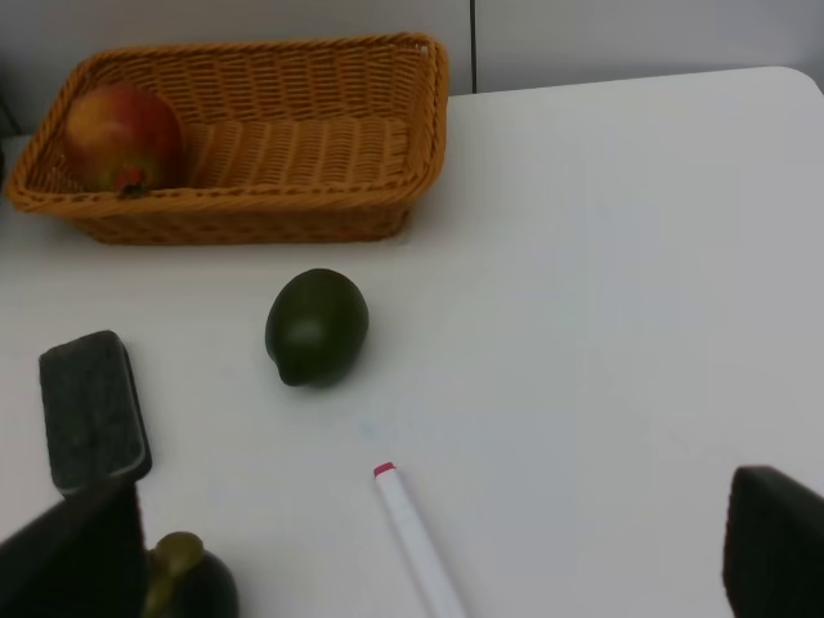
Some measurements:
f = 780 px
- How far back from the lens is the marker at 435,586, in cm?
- 37.0 cm
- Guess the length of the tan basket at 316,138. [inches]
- 11.6 in
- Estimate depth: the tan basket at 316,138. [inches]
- 25.5 in
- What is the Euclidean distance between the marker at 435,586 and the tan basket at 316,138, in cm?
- 39.9 cm
